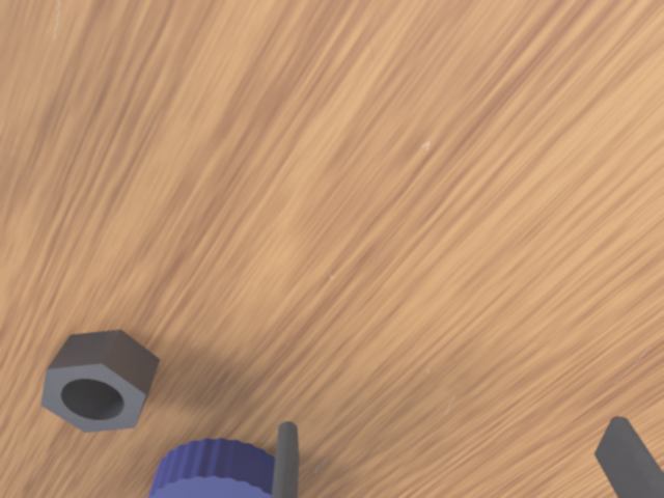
<question>How far ahead, along the approach direction, is the nut @ <93, 396> from the gripper fingers? Roughly is fine.</question>
<answer>4 cm.</answer>
<question>Fingertip proximity: the surface at <281, 206> or the cap @ <215, 471>?</question>
<answer>The surface at <281, 206>.</answer>
<question>How far to the side of the end effector does the nut @ <93, 396> lie? Roughly is fine.</question>
<answer>Left by 12 cm.</answer>
<question>am I lined up on the surface at <319, 270> to within 3 cm
Yes or no?</question>
<answer>No.</answer>
<question>Is the surface at <266, 372> on the gripper's line, within 3.8 cm? Yes or no?</question>
<answer>No.</answer>
<question>By how much should the gripper move forward to bring its tips level with the surface at <266, 372>? Roughly is fine.</question>
<answer>5 cm.</answer>
